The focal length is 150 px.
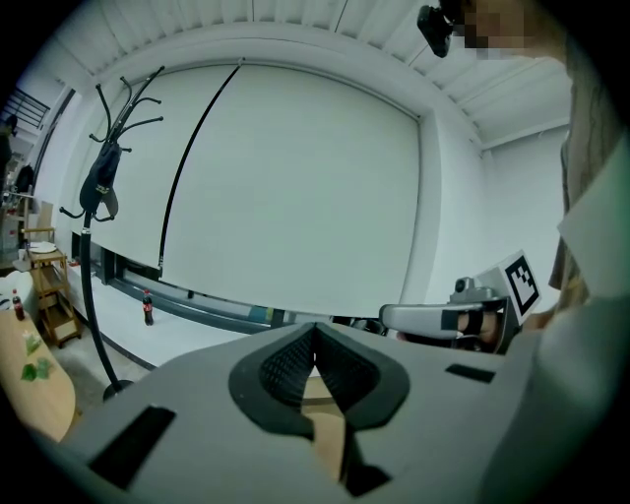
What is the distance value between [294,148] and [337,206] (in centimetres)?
47.5

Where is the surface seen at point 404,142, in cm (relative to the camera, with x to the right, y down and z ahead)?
(77.4, -95.0, 100.0)

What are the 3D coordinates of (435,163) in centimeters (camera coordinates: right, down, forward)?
(97.4, -71.1, 89.8)

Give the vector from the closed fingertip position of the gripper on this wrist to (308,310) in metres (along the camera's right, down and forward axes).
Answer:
(-0.046, 0.327, 0.818)

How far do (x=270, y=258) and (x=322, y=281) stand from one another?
35.3cm

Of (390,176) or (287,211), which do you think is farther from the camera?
(390,176)

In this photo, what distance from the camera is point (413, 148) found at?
40.25 inches

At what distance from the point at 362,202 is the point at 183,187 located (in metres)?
1.20

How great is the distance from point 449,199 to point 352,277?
0.97 m

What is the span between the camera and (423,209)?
39.50 inches

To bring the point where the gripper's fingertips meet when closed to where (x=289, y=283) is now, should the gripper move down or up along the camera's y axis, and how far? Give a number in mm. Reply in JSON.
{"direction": "down", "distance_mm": 137}

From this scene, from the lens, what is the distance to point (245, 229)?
2.729 feet

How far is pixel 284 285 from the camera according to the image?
89.2cm

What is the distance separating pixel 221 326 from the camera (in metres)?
0.93

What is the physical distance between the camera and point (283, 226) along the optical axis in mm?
871

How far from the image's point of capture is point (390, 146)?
0.98m

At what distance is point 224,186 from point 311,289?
2.766 ft

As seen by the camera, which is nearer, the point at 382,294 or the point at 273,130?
the point at 273,130

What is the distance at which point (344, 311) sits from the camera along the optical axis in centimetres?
97.5

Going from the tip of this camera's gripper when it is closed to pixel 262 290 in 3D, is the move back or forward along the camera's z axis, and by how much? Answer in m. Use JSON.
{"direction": "forward", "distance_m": 0.758}

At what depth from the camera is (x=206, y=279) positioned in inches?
31.53

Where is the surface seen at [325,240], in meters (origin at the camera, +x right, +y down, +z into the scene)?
(0.068, -0.071, 0.922)

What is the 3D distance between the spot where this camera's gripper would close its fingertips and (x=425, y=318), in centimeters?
10.1

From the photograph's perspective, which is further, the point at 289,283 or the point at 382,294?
the point at 382,294

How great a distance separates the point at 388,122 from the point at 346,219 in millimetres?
999
